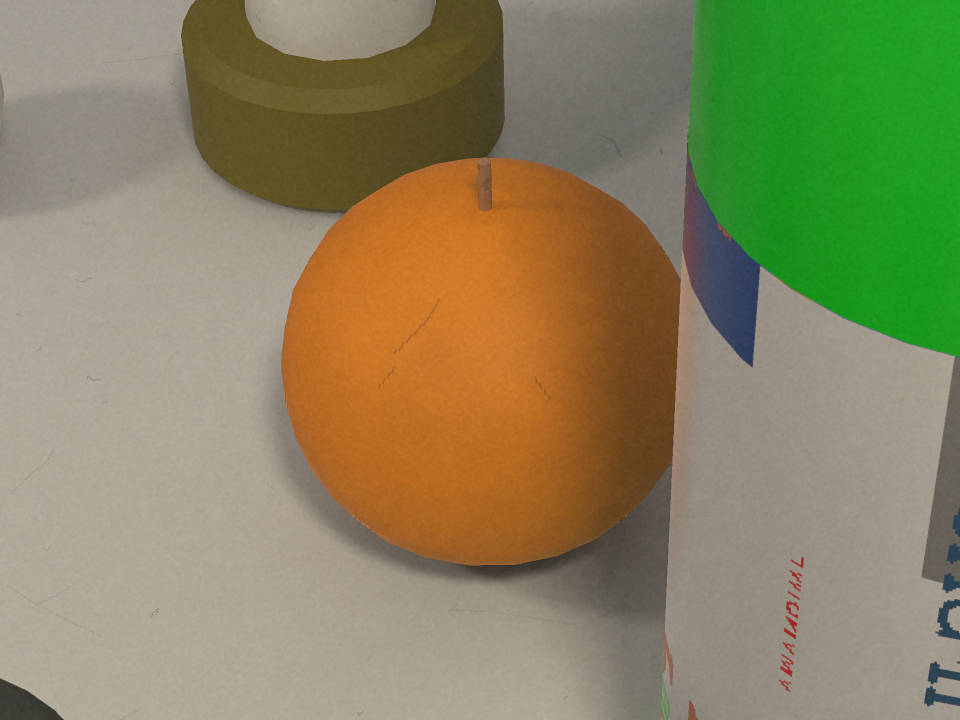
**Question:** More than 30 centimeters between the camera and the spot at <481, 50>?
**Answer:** yes

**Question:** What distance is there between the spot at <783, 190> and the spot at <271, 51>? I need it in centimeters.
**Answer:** 28.8 centimeters

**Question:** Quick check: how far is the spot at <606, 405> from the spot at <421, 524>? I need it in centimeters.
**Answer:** 4.1 centimeters

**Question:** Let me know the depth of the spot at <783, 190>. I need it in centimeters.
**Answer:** 25.0 centimeters

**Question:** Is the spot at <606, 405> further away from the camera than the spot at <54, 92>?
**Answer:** no

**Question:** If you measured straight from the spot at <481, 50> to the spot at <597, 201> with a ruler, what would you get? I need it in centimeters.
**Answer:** 11.8 centimeters

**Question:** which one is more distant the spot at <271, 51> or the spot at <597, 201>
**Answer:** the spot at <271, 51>

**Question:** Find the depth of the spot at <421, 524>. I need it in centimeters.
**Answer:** 40.7 centimeters

